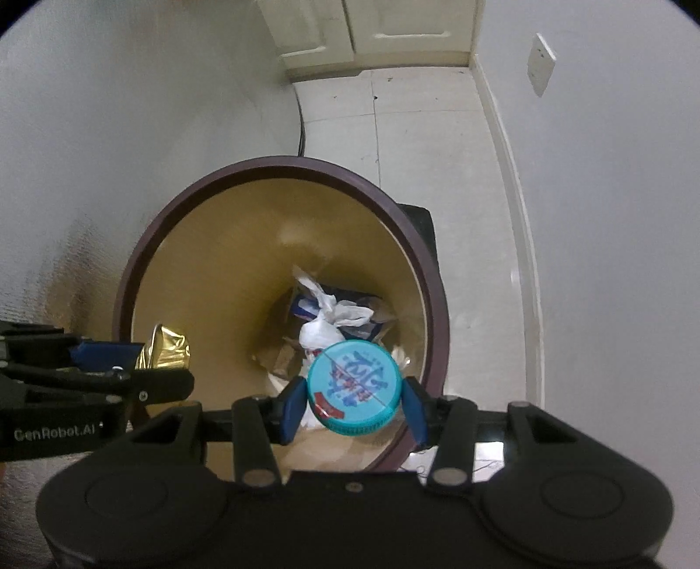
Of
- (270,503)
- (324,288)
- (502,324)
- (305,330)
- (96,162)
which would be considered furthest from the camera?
(502,324)

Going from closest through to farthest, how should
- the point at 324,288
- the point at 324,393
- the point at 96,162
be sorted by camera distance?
the point at 324,393, the point at 96,162, the point at 324,288

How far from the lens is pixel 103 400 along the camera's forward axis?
0.295ft

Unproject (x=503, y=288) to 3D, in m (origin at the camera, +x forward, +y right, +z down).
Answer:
(0.678, 0.326, -0.034)

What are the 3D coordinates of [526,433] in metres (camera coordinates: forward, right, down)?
(0.069, 0.042, 0.033)

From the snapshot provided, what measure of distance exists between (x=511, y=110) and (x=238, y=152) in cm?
59.1

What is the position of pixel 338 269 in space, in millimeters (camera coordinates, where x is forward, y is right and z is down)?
(366, -22, -39)

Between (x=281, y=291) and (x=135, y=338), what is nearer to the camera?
(x=135, y=338)

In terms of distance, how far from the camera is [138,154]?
0.27 metres

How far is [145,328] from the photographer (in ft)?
0.76

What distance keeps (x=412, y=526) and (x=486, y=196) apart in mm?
790

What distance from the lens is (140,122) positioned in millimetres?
261

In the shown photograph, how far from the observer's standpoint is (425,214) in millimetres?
471

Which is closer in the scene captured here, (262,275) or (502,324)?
(262,275)

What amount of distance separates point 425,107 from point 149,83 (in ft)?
2.39

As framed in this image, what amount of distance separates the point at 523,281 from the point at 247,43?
0.78m

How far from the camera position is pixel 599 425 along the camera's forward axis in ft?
1.16

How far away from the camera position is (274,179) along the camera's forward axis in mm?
220

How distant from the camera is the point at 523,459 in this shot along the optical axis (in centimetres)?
5.7

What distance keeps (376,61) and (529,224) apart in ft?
2.14

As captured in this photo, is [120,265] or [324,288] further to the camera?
[324,288]

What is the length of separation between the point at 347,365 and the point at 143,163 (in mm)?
327

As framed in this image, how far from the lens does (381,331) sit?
389 mm
